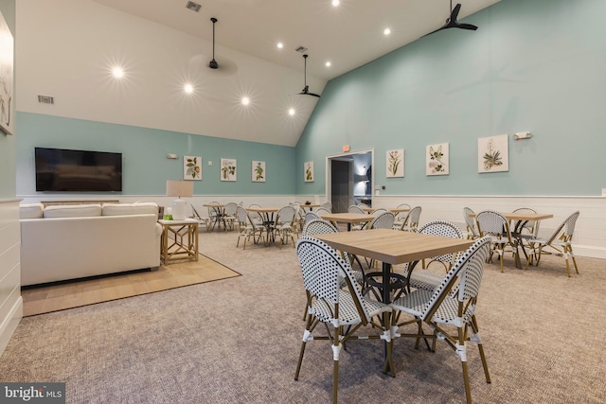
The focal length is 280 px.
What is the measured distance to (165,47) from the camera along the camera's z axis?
21.7 feet

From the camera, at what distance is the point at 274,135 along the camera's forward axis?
10.3 meters

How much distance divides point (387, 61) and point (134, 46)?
20.5ft

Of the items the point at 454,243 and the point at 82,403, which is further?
the point at 454,243

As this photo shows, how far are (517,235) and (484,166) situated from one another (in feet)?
6.47

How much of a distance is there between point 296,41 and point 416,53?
2983 millimetres

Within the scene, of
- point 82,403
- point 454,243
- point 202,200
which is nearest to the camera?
point 82,403

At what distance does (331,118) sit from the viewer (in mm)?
9367

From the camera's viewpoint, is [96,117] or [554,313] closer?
[554,313]

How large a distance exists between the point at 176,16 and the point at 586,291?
8.14 m

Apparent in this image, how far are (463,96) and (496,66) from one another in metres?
0.74

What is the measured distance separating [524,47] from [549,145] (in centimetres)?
193

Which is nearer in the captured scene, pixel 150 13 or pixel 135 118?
pixel 150 13

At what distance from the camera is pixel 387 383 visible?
5.36 feet

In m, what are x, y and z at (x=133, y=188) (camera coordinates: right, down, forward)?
(-4.81, -0.38, 7.93)

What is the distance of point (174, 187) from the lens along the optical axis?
448cm

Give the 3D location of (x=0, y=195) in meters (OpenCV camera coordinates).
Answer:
(-2.25, -0.05, 2.08)

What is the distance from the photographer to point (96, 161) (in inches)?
289

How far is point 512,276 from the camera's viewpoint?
374 cm

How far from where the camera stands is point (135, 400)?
1499 mm

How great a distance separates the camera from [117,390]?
1.58 meters

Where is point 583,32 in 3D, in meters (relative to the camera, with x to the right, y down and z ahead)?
(4.69, -2.83, 4.66)

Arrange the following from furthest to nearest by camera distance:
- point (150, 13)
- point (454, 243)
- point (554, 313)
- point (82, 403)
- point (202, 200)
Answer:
point (202, 200)
point (150, 13)
point (554, 313)
point (454, 243)
point (82, 403)
